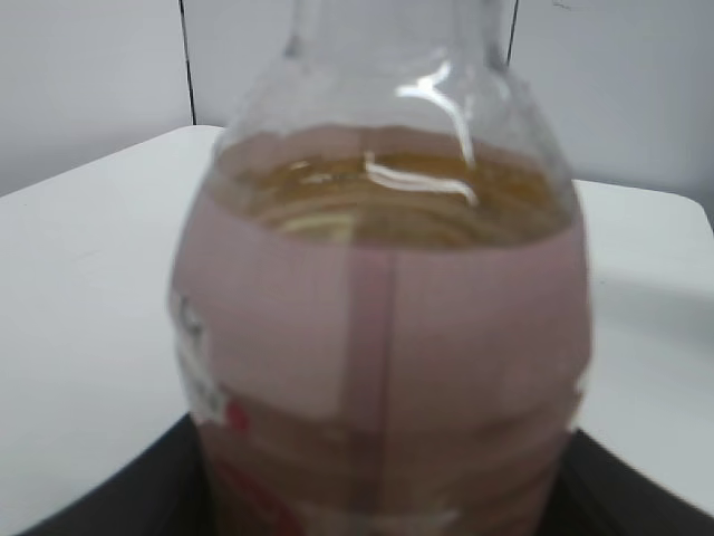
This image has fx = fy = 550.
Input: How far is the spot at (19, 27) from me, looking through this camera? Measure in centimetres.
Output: The camera is 49.7 centimetres from the spot at (19, 27).
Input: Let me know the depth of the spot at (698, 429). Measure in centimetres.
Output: The spot at (698, 429) sits about 25.9 centimetres away.
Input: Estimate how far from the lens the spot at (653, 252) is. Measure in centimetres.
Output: The depth is 41.3 centimetres.
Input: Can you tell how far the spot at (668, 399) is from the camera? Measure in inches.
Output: About 10.9 inches from the camera.
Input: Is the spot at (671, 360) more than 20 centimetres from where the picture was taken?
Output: Yep
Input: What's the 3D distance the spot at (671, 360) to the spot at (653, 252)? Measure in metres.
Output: approx 0.133 metres
